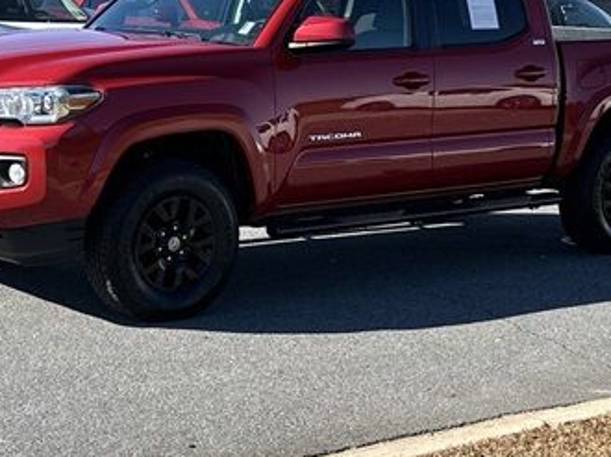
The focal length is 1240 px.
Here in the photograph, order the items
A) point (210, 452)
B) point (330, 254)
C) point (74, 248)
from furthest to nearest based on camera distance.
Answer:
1. point (330, 254)
2. point (74, 248)
3. point (210, 452)

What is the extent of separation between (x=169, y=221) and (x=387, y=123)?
1.46 m

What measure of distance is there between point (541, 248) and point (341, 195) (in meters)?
2.26

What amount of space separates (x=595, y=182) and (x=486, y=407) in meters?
3.22

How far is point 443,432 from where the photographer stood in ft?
16.2

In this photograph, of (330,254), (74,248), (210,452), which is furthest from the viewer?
(330,254)

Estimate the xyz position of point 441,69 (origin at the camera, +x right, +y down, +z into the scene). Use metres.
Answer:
(0.79, -0.92, 7.19)

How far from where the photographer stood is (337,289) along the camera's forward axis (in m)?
7.22

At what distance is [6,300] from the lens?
6.62 m

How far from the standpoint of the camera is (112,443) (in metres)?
4.72

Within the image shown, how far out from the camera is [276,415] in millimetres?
5111

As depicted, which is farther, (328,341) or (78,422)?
(328,341)

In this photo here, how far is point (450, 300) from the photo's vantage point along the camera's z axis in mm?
7077

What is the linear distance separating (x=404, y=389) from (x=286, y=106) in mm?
1773

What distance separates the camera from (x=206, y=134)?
6401 mm

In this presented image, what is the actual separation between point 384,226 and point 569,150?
1.59 meters

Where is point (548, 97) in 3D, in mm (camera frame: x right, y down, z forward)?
(1521, -822, 7758)

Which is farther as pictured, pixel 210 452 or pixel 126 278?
pixel 126 278

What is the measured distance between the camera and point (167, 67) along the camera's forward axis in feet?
20.2

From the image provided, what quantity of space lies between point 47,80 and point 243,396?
5.83 ft

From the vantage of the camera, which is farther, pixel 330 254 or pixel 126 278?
pixel 330 254

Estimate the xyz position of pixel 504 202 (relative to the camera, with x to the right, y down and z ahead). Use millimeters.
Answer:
(1240, -163, 7768)

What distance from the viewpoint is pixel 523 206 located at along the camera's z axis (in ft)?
25.9
